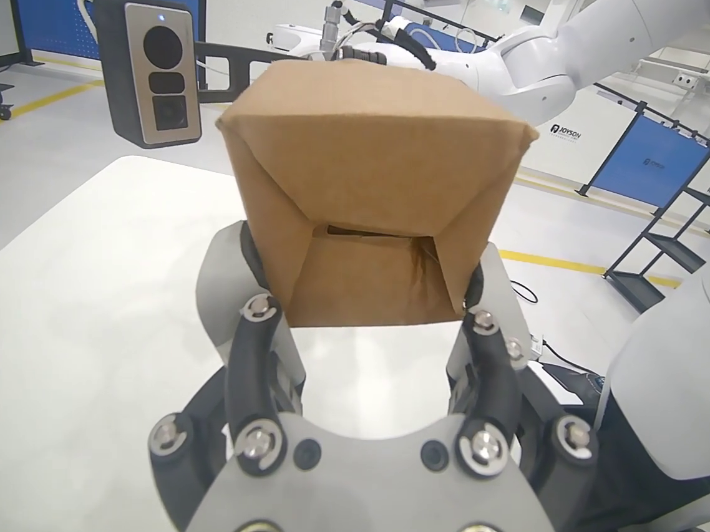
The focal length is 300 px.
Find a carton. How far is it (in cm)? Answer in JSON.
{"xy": [374, 159], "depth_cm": 7.6}
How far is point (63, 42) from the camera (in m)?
2.204
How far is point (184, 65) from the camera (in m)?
0.142
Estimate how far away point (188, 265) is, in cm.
37.6
